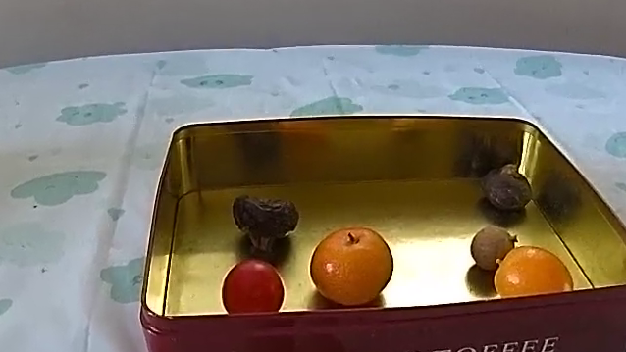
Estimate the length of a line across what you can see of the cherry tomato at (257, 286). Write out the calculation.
True size ≈ 3.0 cm
Endpoints: (222, 286), (284, 286)
Size in pixels = 284 − 222 = 62 px
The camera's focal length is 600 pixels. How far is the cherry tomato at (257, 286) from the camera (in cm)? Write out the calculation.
Depth = focal length × true size / size in pixels = 600 × 3.0 / 62 = 29.0 cm
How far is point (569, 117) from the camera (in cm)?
52.0
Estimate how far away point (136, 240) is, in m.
0.353
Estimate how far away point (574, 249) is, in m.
0.344
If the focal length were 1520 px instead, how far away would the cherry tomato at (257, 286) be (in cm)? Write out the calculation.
Depth = focal length × true size / size in pixels = 1520 × 3.0 / 62 = 73.5 cm
